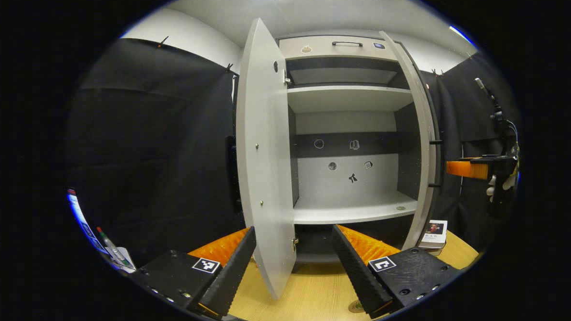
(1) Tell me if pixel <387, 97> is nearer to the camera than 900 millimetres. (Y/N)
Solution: Y.
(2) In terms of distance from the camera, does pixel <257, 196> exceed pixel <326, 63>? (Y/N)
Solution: N.
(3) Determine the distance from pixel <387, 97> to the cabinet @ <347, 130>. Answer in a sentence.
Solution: The real-world distance between pixel <387, 97> and the cabinet @ <347, 130> is approximately 258 millimetres.
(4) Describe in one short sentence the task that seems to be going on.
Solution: A robot gripper seems to be working at an open cabinet, perhaps opening or closing its doors.
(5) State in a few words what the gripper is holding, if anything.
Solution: Nothing; its jaws are open
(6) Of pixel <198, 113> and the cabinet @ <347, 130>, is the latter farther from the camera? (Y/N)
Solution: N.
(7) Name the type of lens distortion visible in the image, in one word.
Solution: Fisheye
